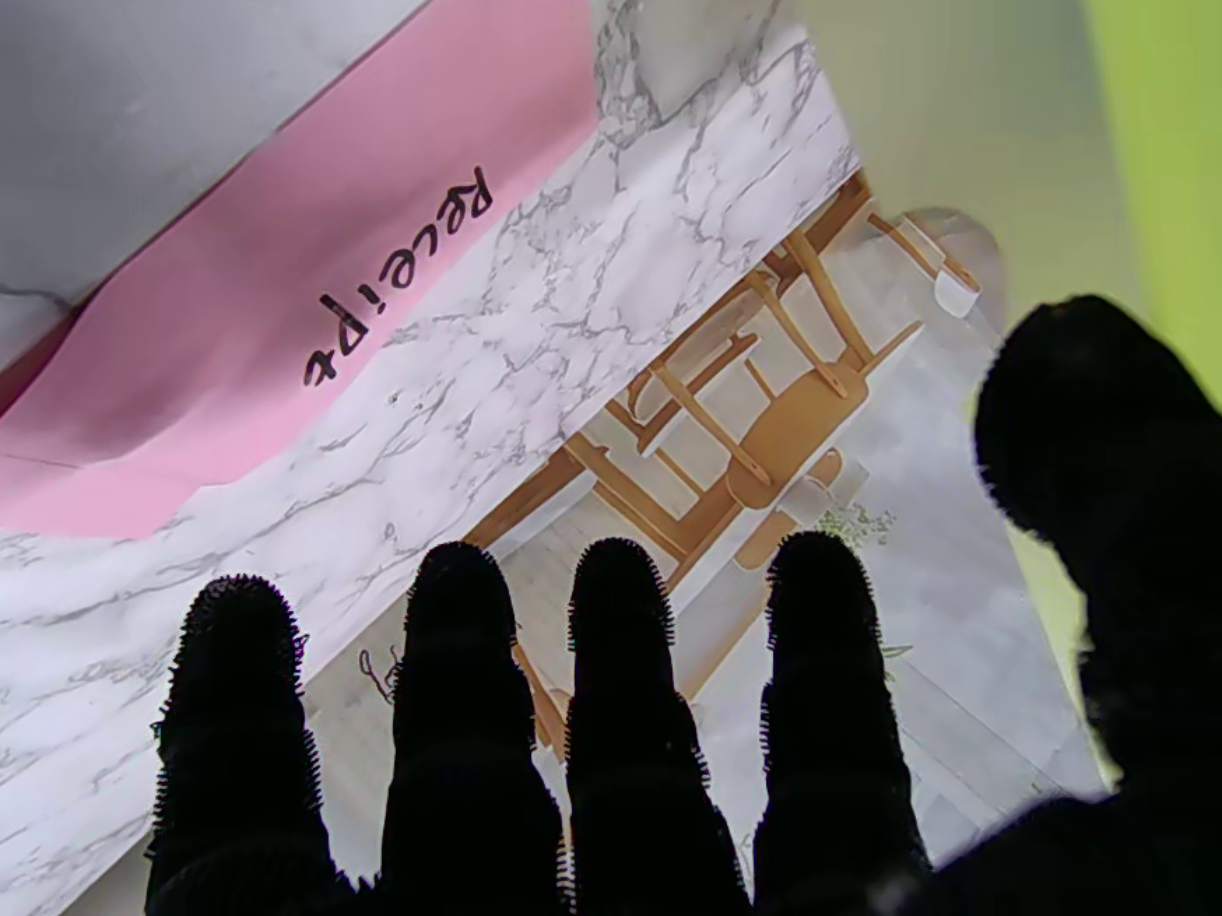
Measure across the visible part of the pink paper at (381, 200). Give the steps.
Physical size ≈ 16.7 cm
Opposite edges: (7, 528), (588, 20)
Apparent size = √((588 - 7)² + (528 - 20)²) = 772 px
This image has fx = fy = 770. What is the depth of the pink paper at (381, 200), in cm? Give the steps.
Distance = focal length × physical size / apparent size = 770 × 16.7 / 772 = 16.7 cm
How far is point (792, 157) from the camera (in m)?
0.410
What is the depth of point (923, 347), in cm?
73.8
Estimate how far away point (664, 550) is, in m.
0.605
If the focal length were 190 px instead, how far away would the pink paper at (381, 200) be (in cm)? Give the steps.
Distance = focal length × physical size / apparent size = 190 × 16.7 / 772 = 4.1 cm
